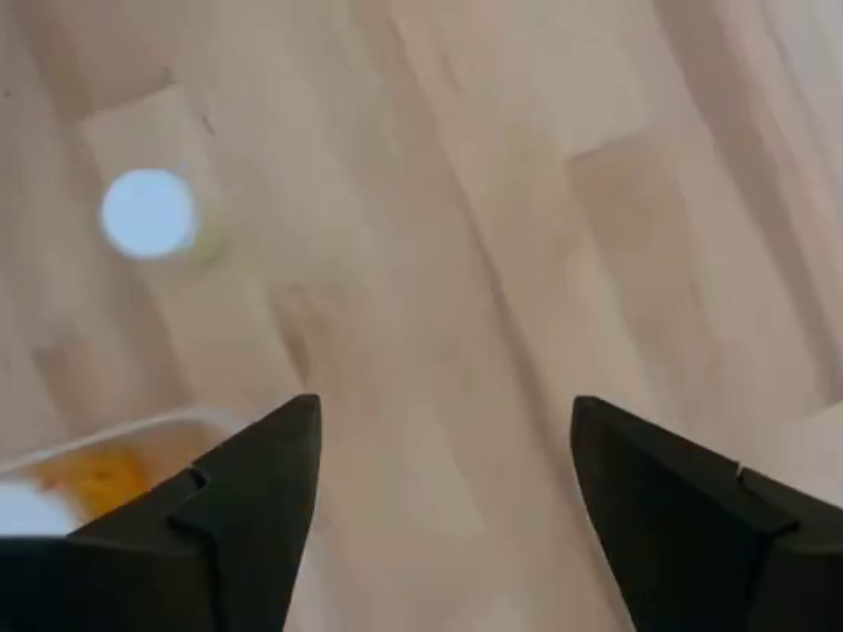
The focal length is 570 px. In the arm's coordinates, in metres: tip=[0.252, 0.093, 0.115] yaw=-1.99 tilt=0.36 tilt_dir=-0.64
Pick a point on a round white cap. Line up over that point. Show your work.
Round white cap: pixel (7, 508)
Spot straight below the gripper: (401, 358)
Offset right in the image: about -0.116 m
Offset up in the image: about -0.035 m
Image right, in the arm's axes = (cos(yaw), sin(yaw)) = (cos(-1.99), sin(-1.99)) = (-0.407, -0.913)
Image up, in the arm's axes = (-sin(yaw), cos(yaw)) = (0.913, -0.407)
Move = offset right * image right + offset up * image up = -0.116 * (-0.407, -0.913) + (-0.035) * (0.913, -0.407) = (0.015, 0.120) m
Target = tip + move = (0.252, 0.093) + (0.015, 0.120) = (0.267, 0.213) m
Length of the move = sqrt(0.015^2 + 0.120^2) = 0.121 m
Already lined up (within 0.02 m)? 0.121 >= 0.02, so no
